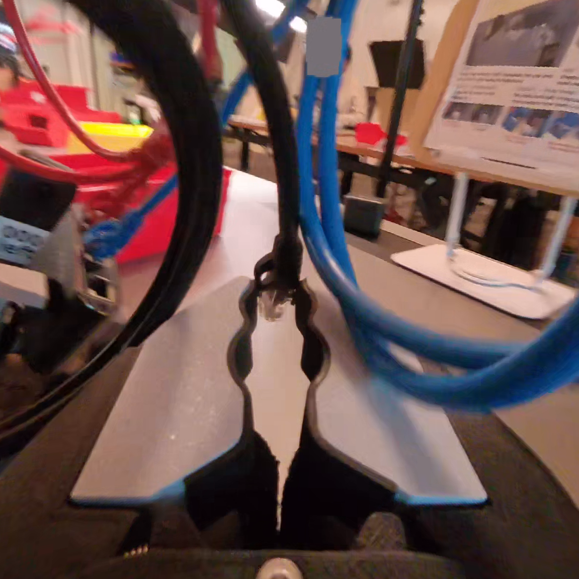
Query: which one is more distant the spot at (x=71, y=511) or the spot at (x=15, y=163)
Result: The spot at (x=15, y=163), it's more distant.
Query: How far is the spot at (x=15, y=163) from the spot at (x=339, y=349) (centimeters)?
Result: Just about 21.5cm.
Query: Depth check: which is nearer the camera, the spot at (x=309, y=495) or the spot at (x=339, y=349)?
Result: I'd say the spot at (x=339, y=349).
